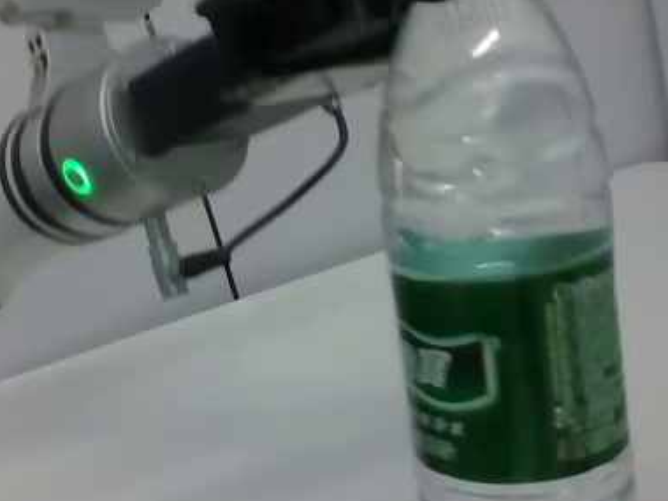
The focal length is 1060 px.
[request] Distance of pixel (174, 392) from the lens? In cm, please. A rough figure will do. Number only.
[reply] 67
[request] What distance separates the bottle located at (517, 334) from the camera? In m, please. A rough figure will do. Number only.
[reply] 0.28
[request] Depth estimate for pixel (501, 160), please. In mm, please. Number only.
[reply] 273
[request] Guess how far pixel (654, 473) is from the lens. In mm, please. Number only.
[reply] 466
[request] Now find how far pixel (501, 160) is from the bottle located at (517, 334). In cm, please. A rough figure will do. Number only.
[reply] 5
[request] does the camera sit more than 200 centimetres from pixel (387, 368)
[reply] No
